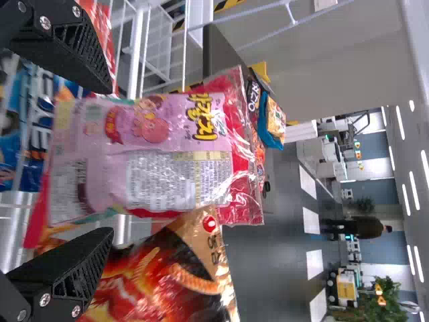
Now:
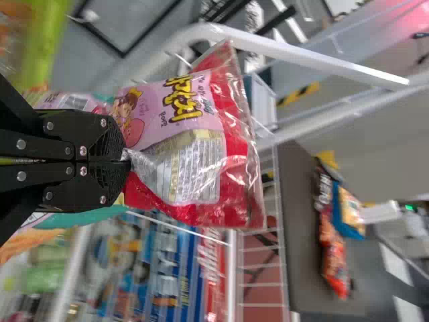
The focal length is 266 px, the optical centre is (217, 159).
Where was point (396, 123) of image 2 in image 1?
[328, 37]
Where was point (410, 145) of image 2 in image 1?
[336, 61]
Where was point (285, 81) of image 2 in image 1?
out of view
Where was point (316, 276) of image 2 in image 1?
hidden
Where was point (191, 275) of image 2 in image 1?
hidden
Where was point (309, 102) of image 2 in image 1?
[249, 9]
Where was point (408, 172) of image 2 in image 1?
[330, 90]
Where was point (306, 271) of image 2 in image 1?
hidden
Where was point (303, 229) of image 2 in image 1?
hidden
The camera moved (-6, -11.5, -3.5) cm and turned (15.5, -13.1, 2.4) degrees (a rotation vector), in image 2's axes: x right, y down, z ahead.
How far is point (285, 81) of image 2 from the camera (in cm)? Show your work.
In image 1: out of view, so can't triangulate
Depth by eye ~ 209.9 cm
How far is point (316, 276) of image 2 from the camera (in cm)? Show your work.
In image 1: hidden, so can't triangulate
Depth by eye ~ 103.5 cm
